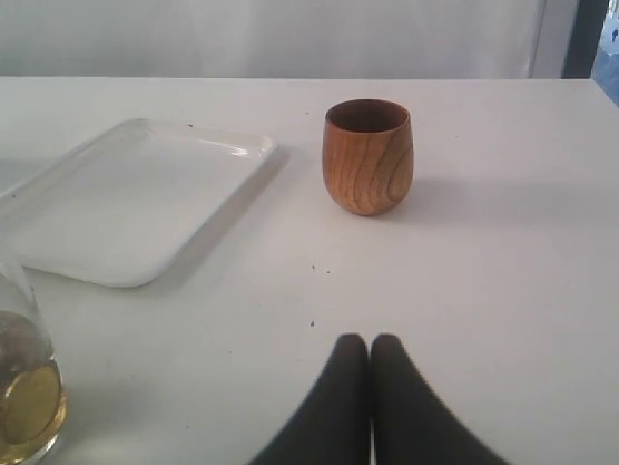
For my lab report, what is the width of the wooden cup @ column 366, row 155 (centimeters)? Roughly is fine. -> The wooden cup @ column 366, row 155 is approximately 7 centimeters in width.
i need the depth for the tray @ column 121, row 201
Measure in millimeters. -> The tray @ column 121, row 201 lies at roughly 471 millimeters from the camera.
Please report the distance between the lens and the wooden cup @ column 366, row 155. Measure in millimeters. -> The depth of the wooden cup @ column 366, row 155 is 408 millimeters.
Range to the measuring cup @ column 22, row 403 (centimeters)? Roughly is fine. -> In camera coordinates, the measuring cup @ column 22, row 403 has a depth of 25 centimeters.
